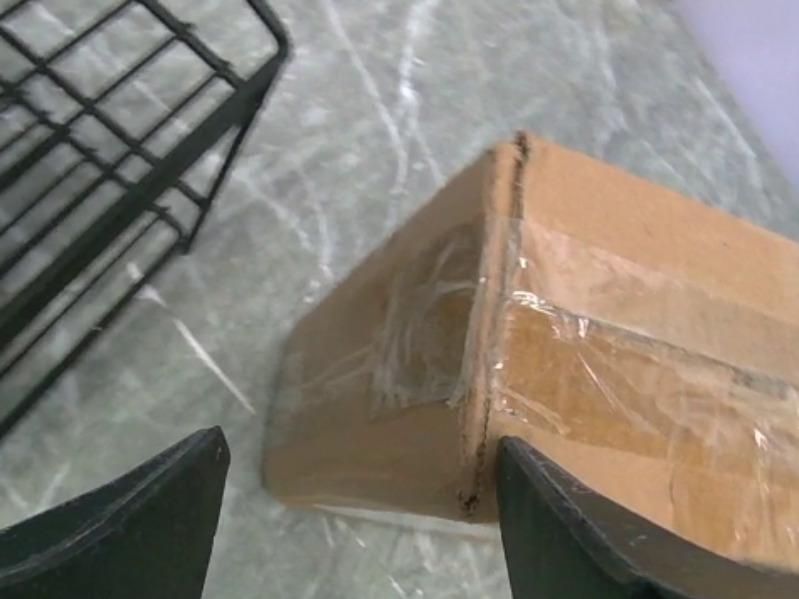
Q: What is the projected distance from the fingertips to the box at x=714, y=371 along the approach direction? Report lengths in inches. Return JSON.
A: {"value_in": 1.3}
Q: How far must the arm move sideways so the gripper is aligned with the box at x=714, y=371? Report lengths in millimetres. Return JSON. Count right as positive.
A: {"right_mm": 95}
